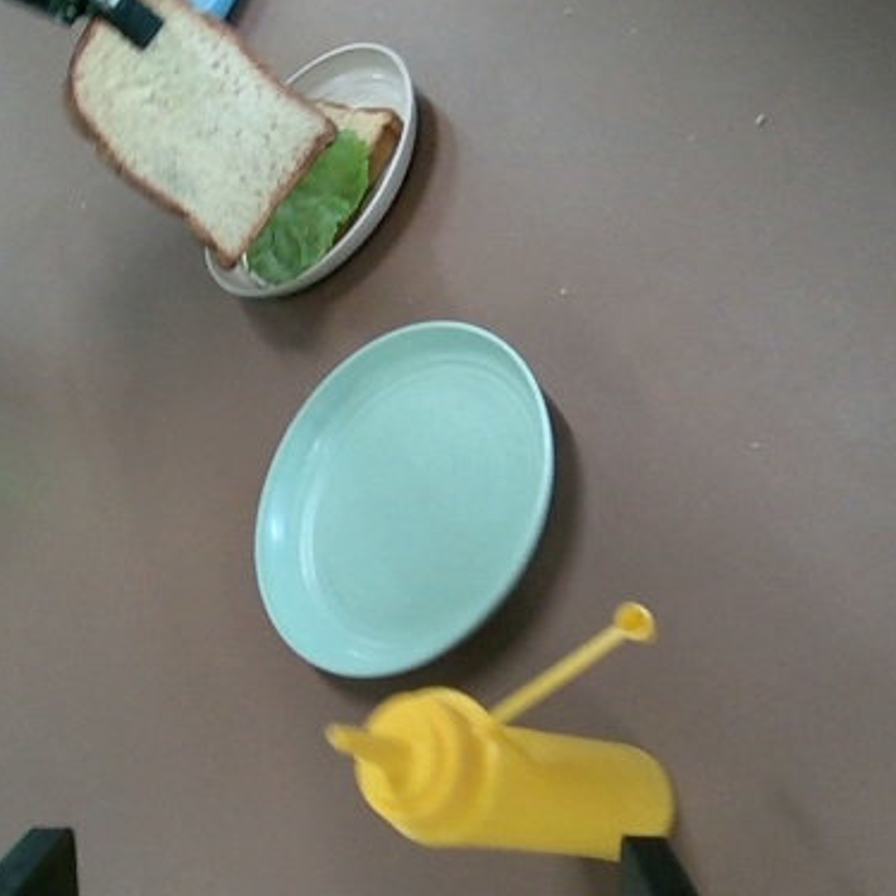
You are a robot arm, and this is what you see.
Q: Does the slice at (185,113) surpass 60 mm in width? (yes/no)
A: yes
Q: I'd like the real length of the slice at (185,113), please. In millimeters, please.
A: 173 mm
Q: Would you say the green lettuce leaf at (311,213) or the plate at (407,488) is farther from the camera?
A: the green lettuce leaf
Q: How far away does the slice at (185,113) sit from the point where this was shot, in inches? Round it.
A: 23 in
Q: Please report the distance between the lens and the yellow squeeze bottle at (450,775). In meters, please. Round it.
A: 0.27 m
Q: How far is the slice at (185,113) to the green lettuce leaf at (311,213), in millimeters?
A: 101 mm
